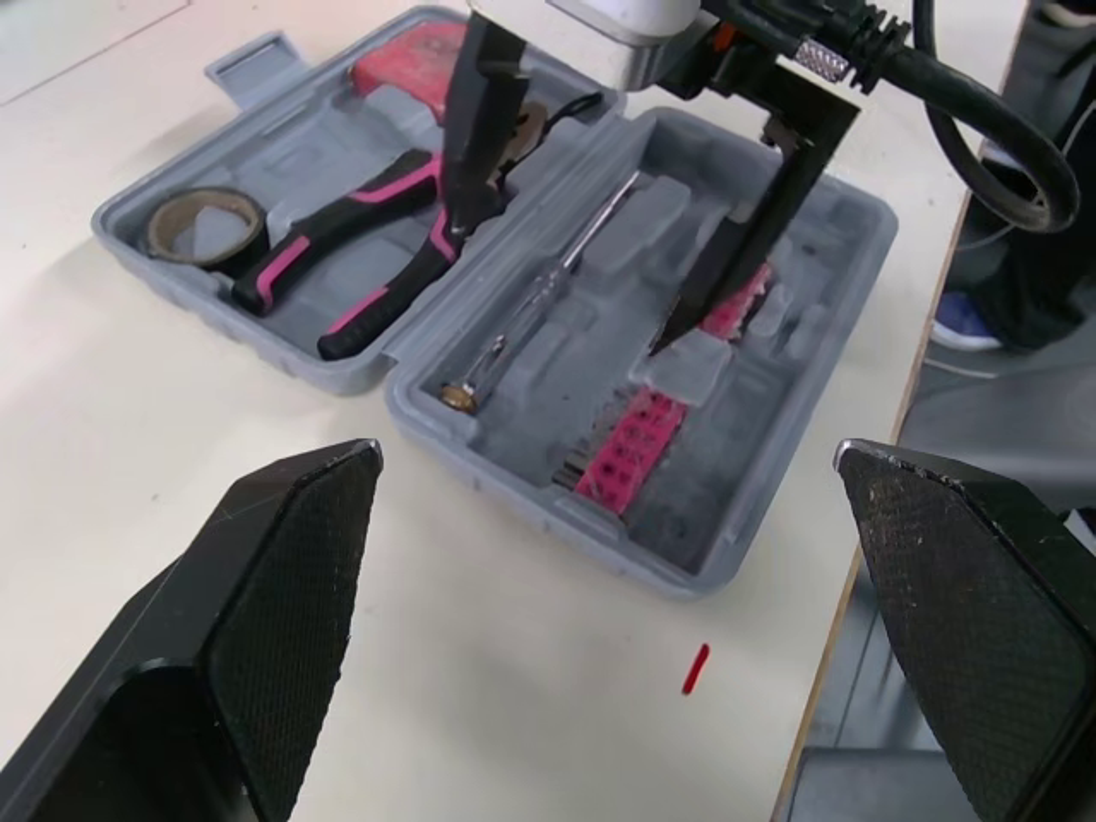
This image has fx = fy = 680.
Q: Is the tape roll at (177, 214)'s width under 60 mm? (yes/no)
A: Yes.
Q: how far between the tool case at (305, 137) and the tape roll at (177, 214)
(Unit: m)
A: Looks like 0.065 m.
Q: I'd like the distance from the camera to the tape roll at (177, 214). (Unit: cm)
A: 25.0 cm or so.
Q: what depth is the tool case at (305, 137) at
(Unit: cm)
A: 28.4 cm from the camera.
